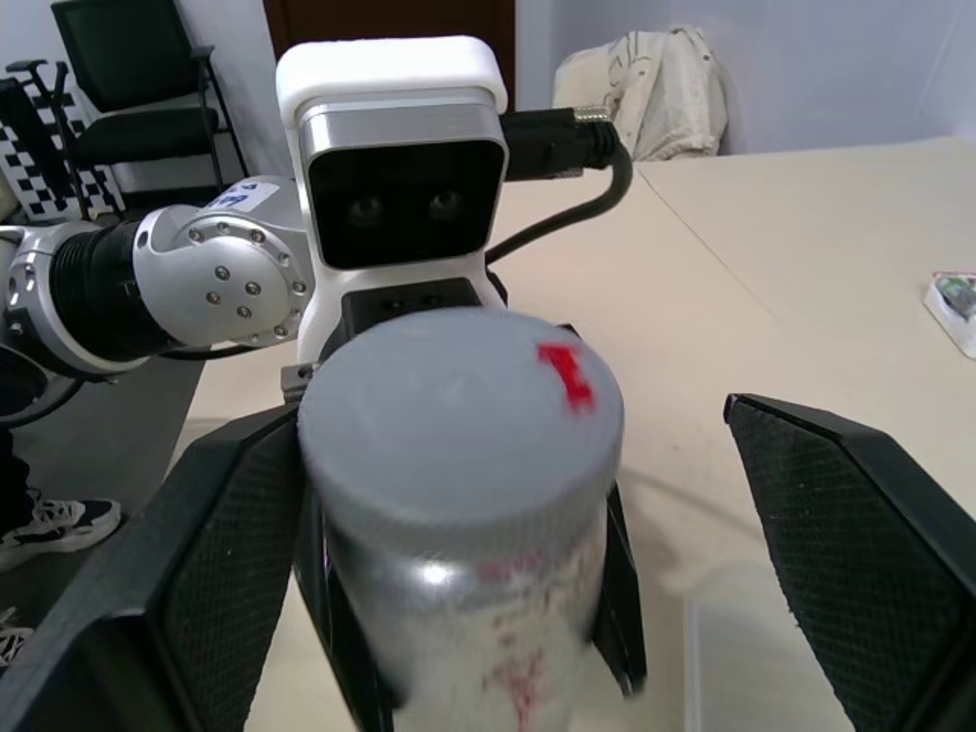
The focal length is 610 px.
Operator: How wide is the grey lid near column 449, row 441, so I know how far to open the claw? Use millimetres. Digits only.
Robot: 45
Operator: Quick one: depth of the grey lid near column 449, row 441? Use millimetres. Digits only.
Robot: 81
